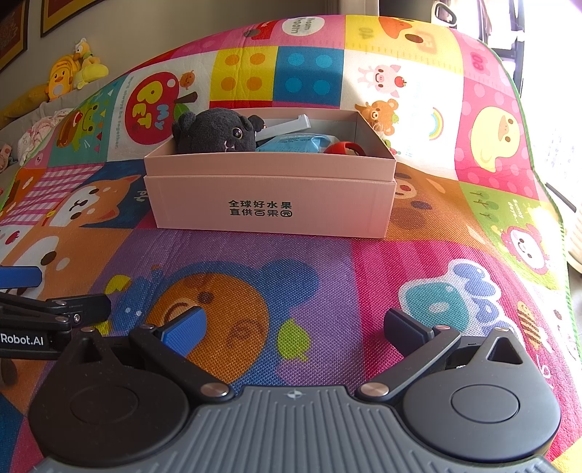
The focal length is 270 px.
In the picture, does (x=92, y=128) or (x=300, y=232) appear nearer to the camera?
(x=300, y=232)

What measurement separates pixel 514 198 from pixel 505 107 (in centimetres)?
16.6

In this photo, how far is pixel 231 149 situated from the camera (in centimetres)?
20.2

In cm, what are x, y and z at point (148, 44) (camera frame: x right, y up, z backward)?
(-70.8, 97.5, -90.7)

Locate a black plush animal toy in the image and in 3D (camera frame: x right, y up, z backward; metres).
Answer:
(215, 131), at (-0.062, 0.089, -0.193)

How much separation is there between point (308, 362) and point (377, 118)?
36.3 centimetres

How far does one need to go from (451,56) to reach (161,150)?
0.452m

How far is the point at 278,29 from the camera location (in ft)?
1.126

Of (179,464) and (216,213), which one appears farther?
(216,213)

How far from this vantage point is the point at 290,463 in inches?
1.33

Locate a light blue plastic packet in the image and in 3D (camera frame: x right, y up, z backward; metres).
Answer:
(295,142), at (0.001, 0.103, -0.259)

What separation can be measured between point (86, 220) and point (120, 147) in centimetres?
21.4

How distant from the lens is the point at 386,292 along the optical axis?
6.74 inches

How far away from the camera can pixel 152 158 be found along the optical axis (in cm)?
18.6

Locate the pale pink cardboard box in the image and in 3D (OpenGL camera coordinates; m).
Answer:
(269,203), at (-0.019, 0.031, -0.203)

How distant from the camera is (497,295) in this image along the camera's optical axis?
6.36 inches

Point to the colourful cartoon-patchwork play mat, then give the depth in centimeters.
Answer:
[364, 262], 19.5 centimeters

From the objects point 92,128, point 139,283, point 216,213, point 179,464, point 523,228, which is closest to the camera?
point 179,464

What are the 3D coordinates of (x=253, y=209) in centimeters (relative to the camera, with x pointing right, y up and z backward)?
(-3.1, 2.8, -20.7)

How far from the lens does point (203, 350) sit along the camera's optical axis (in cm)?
13.8

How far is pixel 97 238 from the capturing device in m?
0.218
